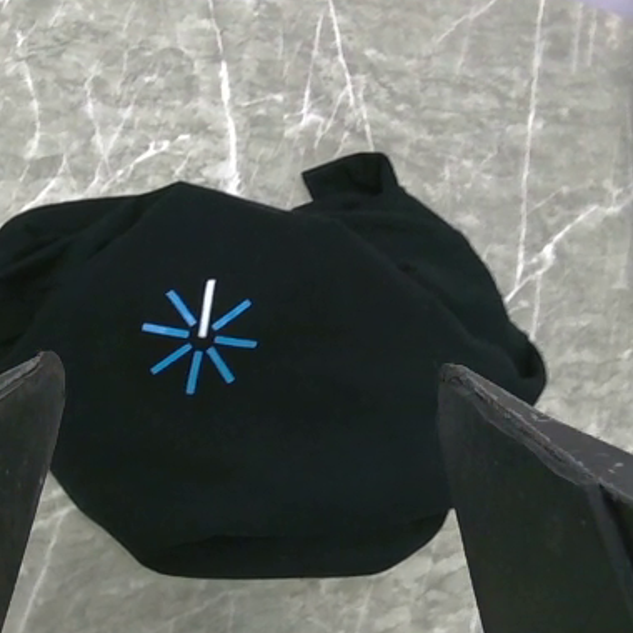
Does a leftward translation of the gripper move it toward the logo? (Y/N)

Y

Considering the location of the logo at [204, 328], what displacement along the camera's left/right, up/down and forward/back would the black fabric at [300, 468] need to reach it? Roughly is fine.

left by 45 mm; up by 67 mm; back by 11 mm

